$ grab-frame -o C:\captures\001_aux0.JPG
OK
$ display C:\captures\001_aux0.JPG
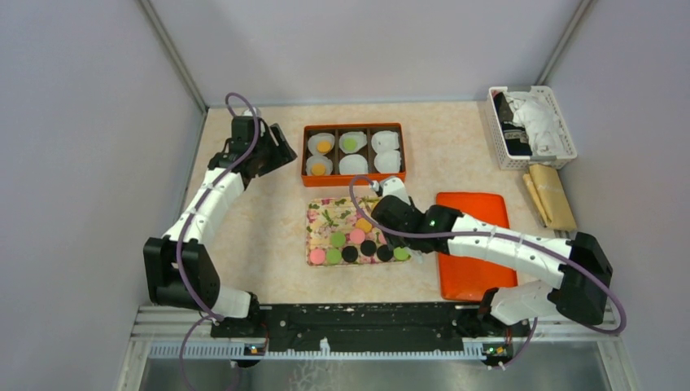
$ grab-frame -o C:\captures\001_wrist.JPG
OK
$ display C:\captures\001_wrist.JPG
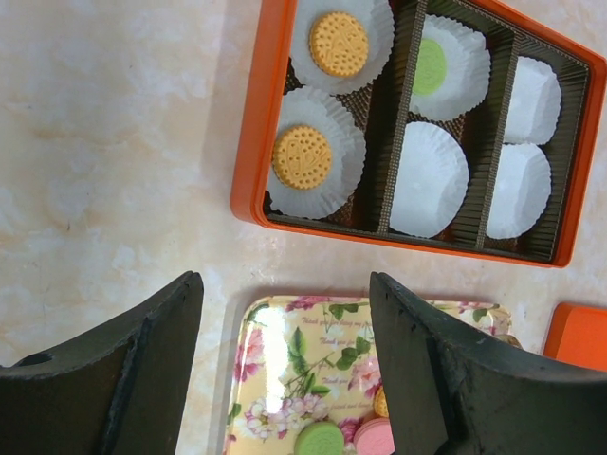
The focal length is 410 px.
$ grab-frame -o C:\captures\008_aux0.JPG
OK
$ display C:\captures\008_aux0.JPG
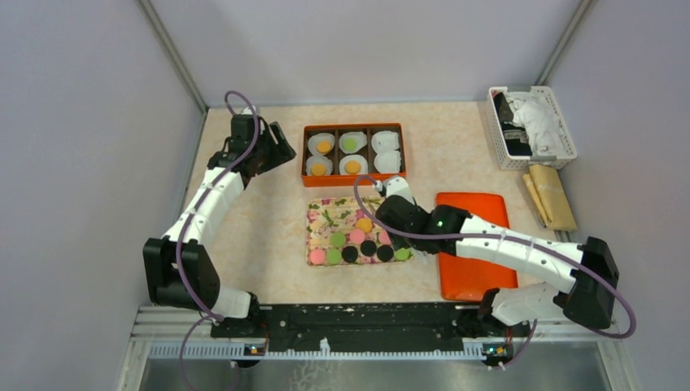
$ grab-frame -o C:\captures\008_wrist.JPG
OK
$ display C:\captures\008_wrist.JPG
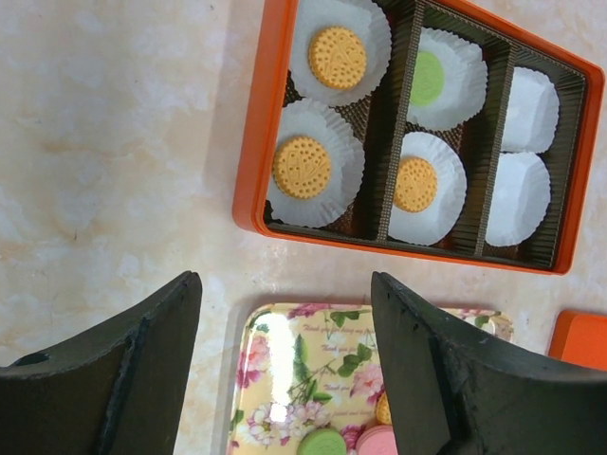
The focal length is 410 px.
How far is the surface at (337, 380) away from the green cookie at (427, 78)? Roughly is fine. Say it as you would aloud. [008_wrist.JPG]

Twenty-eight centimetres.

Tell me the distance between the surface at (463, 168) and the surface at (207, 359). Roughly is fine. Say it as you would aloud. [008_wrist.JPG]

Twenty-seven centimetres.

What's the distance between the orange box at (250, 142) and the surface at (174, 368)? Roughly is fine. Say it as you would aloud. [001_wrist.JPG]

Nineteen centimetres.

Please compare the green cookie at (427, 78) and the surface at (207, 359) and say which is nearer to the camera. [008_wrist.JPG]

The surface at (207, 359).

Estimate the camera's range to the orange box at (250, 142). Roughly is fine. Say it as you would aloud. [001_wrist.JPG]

Twenty-eight centimetres.

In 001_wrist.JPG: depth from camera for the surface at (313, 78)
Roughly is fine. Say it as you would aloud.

Thirty-one centimetres.

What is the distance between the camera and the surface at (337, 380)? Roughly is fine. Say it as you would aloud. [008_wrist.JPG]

Thirty-six centimetres.

